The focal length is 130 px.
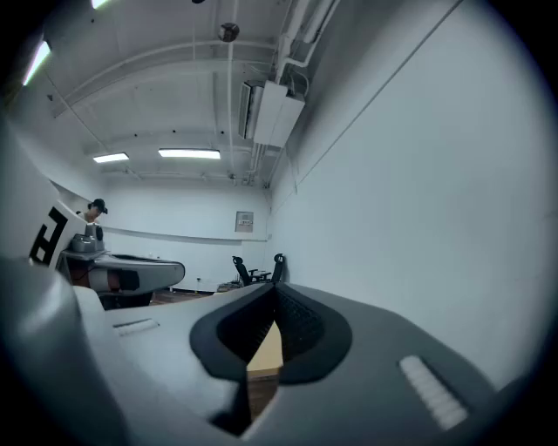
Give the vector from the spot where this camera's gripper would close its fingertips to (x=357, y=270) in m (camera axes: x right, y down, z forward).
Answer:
(0.525, 0.280, 0.632)

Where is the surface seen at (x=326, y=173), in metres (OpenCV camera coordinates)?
(0.460, -0.418, 1.153)

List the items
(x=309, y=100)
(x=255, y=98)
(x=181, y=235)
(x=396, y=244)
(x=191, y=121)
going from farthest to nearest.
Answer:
1. (x=181, y=235)
2. (x=191, y=121)
3. (x=309, y=100)
4. (x=255, y=98)
5. (x=396, y=244)

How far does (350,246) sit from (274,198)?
2.44 metres

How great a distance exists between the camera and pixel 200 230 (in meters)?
2.92

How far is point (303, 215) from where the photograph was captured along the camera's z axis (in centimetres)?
157.5

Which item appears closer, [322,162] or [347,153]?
[347,153]

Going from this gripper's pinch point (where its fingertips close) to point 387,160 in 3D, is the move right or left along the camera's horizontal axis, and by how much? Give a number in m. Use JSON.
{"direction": "right", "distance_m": 0.607}

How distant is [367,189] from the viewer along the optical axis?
0.71 metres

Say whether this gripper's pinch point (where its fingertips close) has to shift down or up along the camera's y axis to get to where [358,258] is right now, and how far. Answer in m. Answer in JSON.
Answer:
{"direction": "down", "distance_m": 0.201}

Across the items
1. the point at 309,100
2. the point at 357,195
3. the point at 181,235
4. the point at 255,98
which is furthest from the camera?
the point at 181,235

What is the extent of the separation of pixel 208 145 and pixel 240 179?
111.6 centimetres

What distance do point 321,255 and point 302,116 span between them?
6.426 ft

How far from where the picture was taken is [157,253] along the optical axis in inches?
101.03

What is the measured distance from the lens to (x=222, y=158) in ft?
8.61

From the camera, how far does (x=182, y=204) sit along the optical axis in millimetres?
2902

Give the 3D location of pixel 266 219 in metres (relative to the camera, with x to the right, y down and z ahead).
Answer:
(-0.277, 0.012, 3.380)

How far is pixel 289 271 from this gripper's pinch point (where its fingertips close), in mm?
1940

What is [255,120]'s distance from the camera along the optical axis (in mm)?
1512

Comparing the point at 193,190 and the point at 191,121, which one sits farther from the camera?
the point at 193,190

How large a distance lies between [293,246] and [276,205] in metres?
1.24

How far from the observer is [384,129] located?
1.799 feet

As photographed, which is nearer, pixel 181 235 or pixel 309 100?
pixel 309 100

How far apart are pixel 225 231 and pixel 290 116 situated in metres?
2.70

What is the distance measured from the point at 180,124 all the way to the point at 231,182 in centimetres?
182.0

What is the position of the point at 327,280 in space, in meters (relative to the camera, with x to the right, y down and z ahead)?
(0.432, 0.530, 1.037)

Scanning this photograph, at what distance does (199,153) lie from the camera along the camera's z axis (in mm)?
1908
